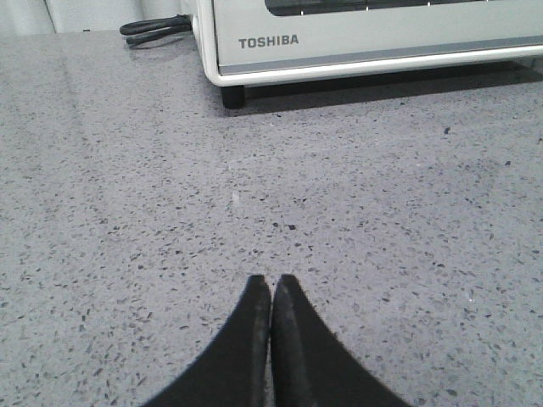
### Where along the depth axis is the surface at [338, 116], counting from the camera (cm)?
Somewhere near 30.3 cm.

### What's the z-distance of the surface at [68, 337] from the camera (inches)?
Close to 6.4 in.

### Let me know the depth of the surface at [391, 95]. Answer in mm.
Maybe 326 mm.

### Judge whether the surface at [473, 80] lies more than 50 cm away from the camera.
No.

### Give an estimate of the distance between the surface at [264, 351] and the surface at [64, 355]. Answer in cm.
Straight line: 11.2 cm.

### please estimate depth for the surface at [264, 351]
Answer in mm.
79 mm or so.

